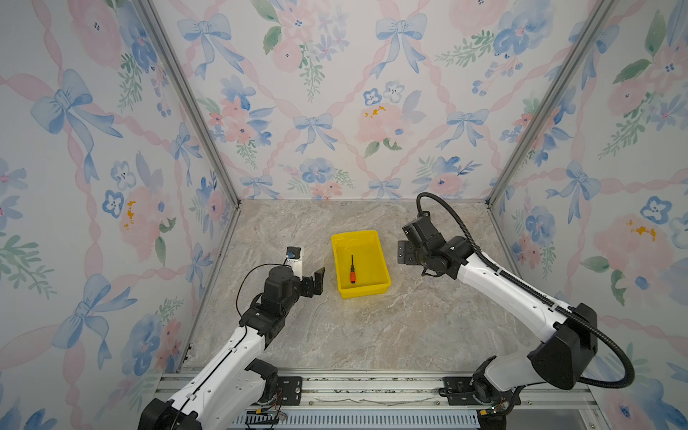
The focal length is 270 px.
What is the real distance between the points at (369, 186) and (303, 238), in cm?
37.9
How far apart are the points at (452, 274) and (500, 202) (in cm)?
82.6
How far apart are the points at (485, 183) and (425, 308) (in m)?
0.66
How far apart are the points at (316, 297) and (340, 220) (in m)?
0.36
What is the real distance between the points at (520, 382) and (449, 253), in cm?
31.3
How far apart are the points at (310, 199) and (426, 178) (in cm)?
52.5
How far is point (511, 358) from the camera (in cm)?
56.8
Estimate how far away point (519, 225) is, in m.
1.07
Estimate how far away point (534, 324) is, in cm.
45.0
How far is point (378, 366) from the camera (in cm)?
80.0
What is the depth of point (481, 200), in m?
1.26
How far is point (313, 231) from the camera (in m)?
1.12
